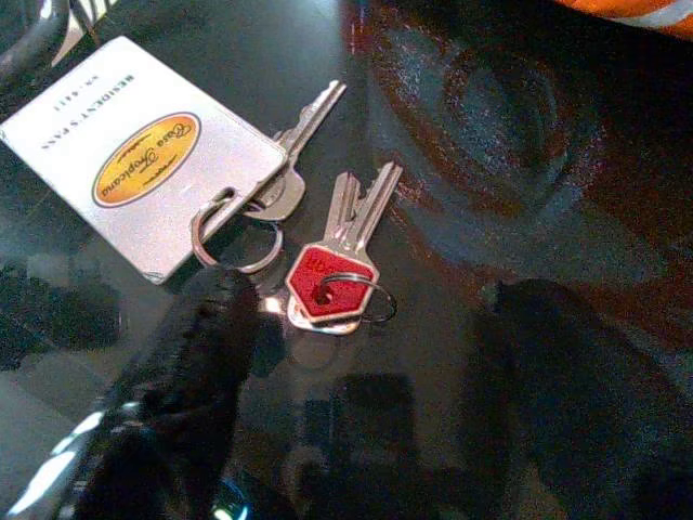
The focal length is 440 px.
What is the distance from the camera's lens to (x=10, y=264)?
140mm

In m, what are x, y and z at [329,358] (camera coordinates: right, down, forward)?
(-0.005, 0.028, 0.121)

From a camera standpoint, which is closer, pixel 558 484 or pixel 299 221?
pixel 558 484

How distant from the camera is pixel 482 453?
0.109 metres

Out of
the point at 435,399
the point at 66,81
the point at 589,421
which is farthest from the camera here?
the point at 66,81

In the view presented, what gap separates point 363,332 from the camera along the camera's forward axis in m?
0.123

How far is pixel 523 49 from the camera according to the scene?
16.6 centimetres

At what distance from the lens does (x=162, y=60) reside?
6.68 inches

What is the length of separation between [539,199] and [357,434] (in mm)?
91

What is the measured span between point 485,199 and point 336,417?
8.1 centimetres

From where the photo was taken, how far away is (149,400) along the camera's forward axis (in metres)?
0.062

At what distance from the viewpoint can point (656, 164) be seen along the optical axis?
0.464 feet

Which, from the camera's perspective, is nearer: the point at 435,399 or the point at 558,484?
the point at 558,484

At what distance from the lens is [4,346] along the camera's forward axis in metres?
0.128

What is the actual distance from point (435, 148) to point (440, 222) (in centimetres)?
2.9

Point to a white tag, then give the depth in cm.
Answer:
(146, 158), 14.0 cm

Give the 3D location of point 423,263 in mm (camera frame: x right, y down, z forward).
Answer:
(23, 3, 131)

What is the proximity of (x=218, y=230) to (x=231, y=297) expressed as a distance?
6.0 centimetres
